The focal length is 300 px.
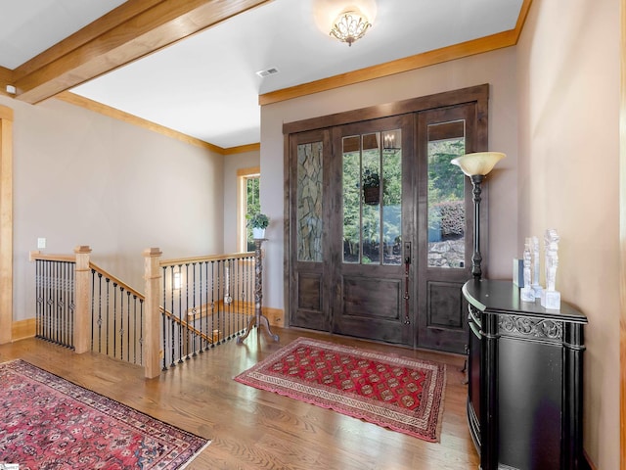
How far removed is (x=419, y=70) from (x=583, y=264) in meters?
2.64

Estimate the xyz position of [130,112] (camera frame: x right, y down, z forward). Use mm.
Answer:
(-2782, -1872, 4516)

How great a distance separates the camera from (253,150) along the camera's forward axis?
627 centimetres

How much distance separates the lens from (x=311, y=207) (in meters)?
3.81

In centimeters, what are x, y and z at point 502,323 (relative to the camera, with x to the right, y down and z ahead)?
(91, 43, 143)

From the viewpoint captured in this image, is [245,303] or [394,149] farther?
[245,303]

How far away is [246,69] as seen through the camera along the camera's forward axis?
3.38 meters

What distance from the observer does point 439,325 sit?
10.2 ft

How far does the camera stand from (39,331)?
3.56m

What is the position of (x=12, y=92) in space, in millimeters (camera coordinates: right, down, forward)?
(-3424, -1620, 3371)

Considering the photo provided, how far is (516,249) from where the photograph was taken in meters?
2.80

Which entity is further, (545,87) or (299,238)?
(299,238)

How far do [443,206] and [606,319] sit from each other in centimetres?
199

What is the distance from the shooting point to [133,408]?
209cm

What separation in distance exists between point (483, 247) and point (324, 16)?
101 inches

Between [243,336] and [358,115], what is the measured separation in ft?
9.60

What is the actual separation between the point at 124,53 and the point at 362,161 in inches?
99.3

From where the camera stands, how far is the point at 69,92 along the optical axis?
3861 mm

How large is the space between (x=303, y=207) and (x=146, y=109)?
2852mm

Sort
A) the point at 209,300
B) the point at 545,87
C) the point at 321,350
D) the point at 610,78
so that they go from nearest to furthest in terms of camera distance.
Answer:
the point at 610,78 < the point at 545,87 < the point at 321,350 < the point at 209,300

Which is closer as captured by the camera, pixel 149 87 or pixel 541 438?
pixel 541 438

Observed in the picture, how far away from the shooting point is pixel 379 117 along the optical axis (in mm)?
3398

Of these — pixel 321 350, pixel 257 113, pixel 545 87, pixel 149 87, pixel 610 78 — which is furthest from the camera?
pixel 257 113
